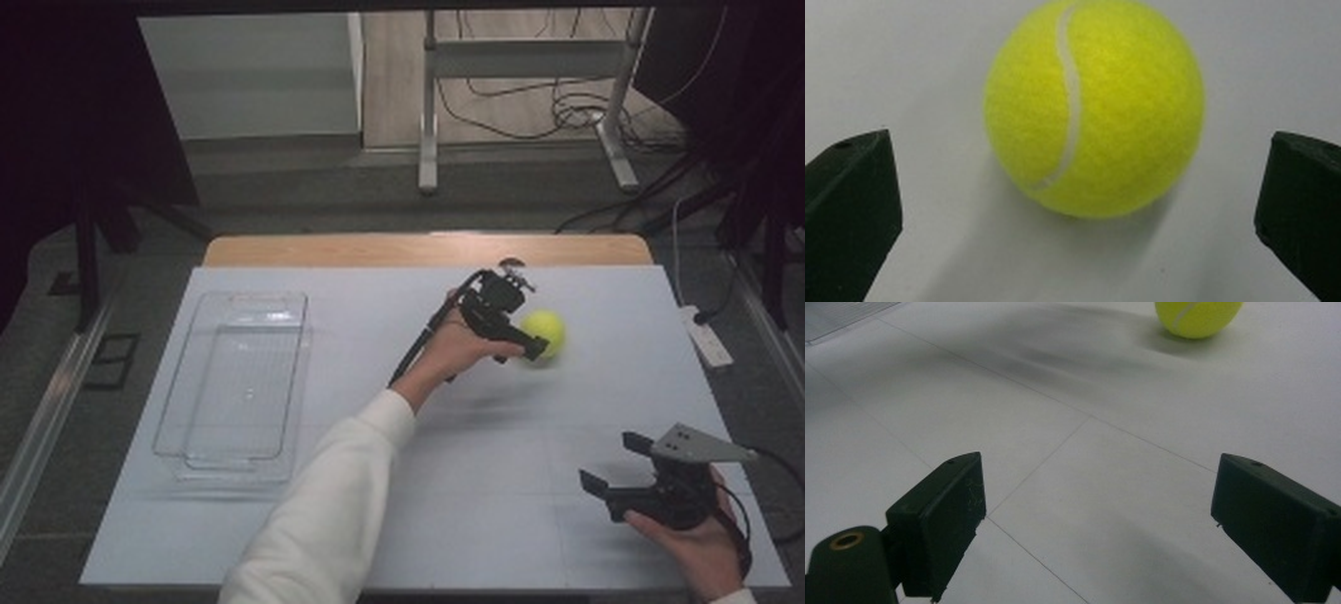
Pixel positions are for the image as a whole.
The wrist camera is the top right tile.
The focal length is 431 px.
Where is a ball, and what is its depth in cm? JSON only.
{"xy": [1093, 104], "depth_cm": 10.4}
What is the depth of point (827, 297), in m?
0.07
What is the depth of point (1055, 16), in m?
0.11
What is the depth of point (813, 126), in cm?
16.1
